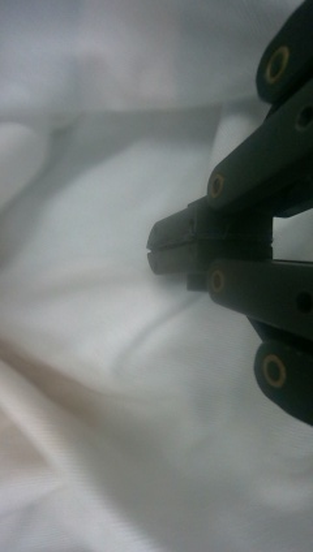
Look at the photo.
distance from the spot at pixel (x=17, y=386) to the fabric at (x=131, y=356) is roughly 6 cm
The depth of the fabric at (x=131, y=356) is 14 cm.
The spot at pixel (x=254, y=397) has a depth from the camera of 12 cm.
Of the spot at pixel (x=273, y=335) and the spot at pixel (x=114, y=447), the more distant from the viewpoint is the spot at pixel (x=114, y=447).
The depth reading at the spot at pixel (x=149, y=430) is 14 cm.
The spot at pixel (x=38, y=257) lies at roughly 15 cm from the camera.
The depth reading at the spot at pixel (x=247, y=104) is 12 cm.
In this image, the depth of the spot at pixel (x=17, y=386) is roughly 14 cm.
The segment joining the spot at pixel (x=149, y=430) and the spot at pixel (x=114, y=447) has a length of 2 cm.
